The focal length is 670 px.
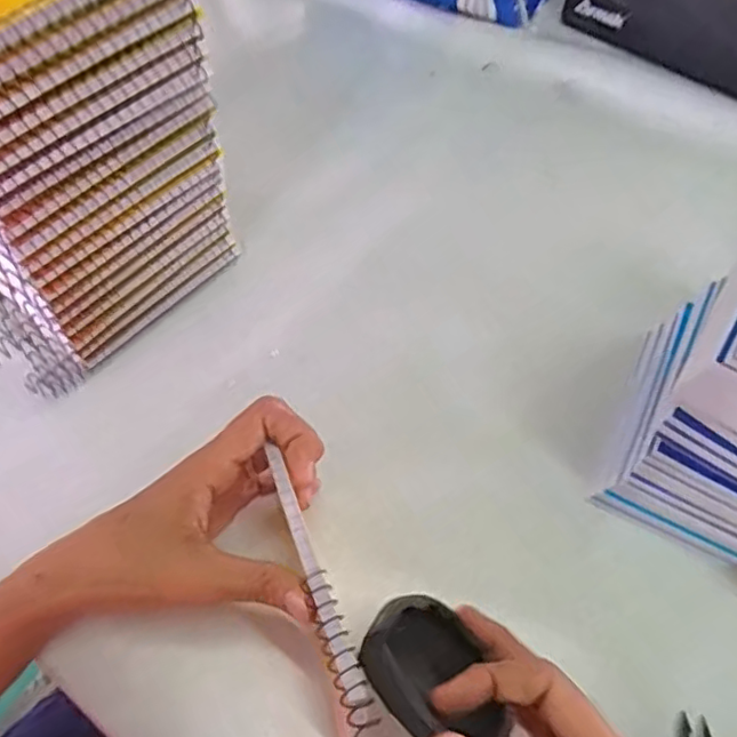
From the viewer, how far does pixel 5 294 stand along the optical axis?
0.318m

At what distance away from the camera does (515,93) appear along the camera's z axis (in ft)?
1.898

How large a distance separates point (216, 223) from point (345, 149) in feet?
0.485

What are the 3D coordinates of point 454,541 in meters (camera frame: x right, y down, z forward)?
(0.045, 0.098, 0.378)

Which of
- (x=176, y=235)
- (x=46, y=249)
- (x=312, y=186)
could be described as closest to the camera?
(x=46, y=249)

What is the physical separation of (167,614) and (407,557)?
0.131 metres

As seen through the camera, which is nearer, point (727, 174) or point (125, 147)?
point (125, 147)

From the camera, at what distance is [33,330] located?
1.146ft

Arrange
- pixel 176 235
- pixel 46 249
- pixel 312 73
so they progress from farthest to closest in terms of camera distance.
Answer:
pixel 312 73
pixel 176 235
pixel 46 249

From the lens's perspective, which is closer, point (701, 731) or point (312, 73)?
point (701, 731)

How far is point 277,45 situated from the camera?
1.888 feet

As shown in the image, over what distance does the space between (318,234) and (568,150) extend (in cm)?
21.6

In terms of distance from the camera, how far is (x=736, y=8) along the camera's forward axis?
54.9 cm

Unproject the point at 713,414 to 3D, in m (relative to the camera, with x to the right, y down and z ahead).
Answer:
(0.159, 0.023, 0.334)

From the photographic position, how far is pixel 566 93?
58.1 cm

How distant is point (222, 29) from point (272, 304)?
0.976 ft

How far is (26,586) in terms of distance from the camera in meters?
0.284

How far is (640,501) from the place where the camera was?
37.6cm

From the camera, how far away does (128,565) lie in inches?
11.20

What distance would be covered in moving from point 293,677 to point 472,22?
0.540m

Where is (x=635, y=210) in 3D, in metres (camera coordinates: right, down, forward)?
(0.190, -0.113, 0.519)

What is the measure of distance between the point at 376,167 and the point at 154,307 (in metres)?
0.208

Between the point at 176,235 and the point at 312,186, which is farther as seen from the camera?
the point at 312,186
